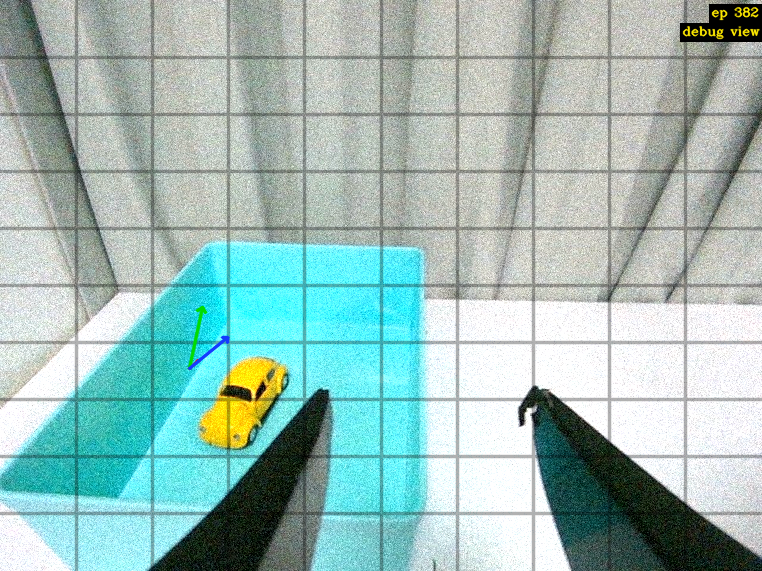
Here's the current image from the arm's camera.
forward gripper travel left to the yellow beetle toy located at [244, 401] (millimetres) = 223
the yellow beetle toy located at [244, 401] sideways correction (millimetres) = 123 to the left
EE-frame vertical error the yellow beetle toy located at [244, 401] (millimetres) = 211 down
